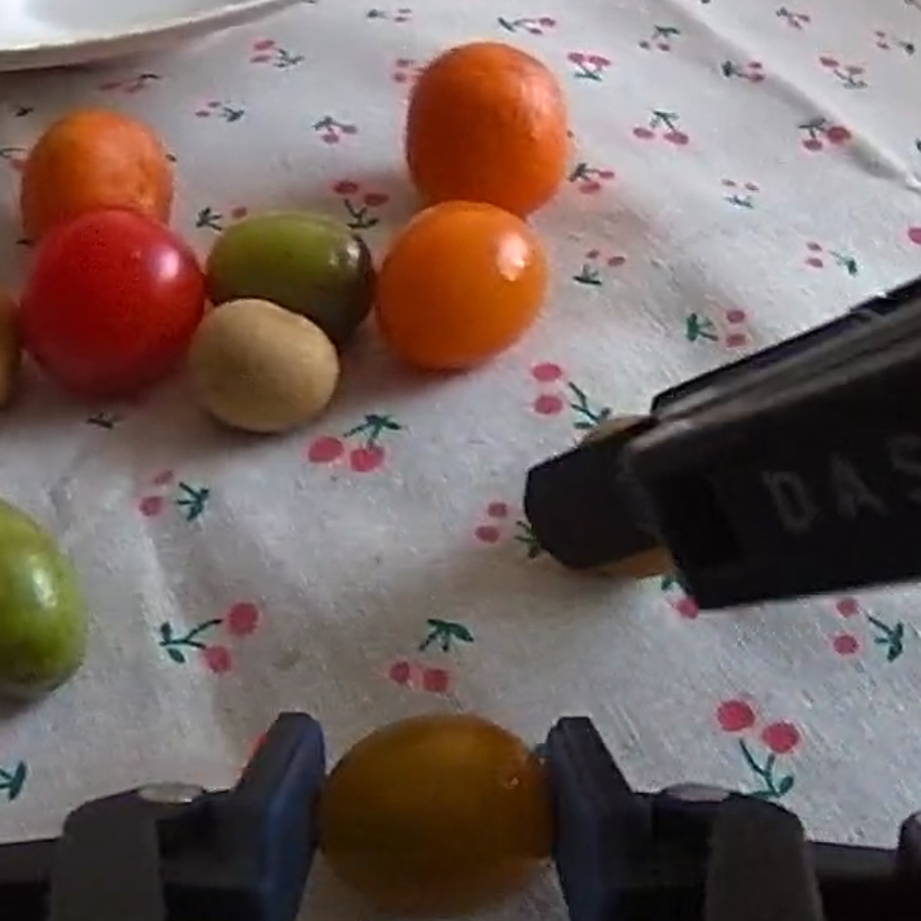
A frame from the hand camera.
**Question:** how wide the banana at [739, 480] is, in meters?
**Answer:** Not in this picture

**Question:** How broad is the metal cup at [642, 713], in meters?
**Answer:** Not found

**Question:** What's the distance to the red tomato at [112, 300] from the camera position, in meters?
**Answer:** 0.218

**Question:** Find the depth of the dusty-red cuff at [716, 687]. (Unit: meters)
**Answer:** Not in view

